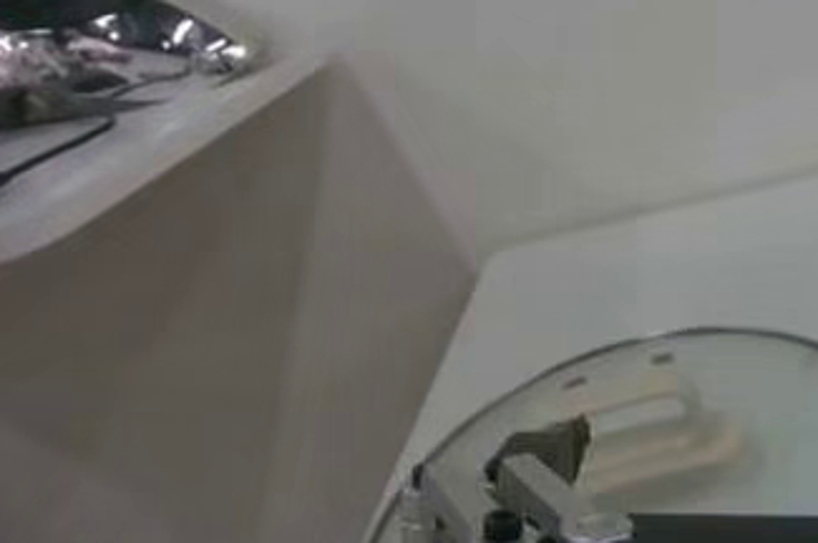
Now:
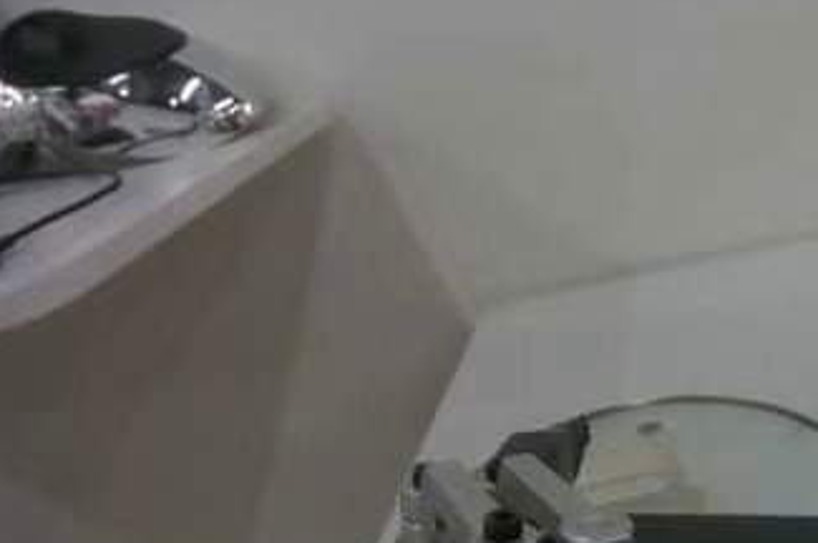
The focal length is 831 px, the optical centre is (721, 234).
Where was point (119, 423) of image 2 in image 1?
[129, 377]
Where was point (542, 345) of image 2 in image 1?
[549, 285]
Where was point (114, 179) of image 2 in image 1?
[108, 120]
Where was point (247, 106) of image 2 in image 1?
[241, 48]
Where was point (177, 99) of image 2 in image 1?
[169, 41]
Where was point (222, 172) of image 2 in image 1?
[217, 112]
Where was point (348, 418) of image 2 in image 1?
[357, 367]
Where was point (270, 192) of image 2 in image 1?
[269, 139]
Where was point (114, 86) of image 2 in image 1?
[103, 29]
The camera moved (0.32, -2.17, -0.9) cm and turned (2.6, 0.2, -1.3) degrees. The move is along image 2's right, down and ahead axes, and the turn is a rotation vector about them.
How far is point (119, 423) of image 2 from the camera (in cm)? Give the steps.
Same point in image 1: (129, 377)
Lens distortion: too large to triangulate
Depth: about 78.0 cm
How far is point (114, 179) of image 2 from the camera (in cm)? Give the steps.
Same point in image 1: (108, 120)
Lens distortion: too large to triangulate
Depth: about 52.5 cm
